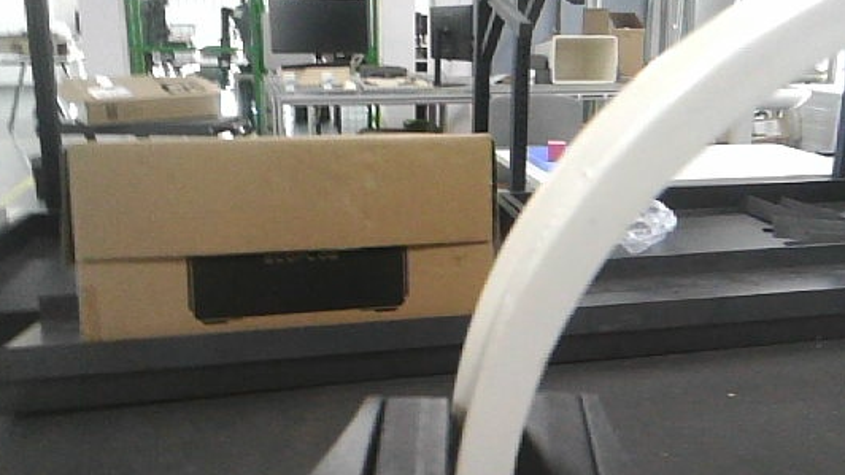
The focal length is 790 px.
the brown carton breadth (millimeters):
218
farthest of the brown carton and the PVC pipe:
brown carton
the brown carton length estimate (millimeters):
457
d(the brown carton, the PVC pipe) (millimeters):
842
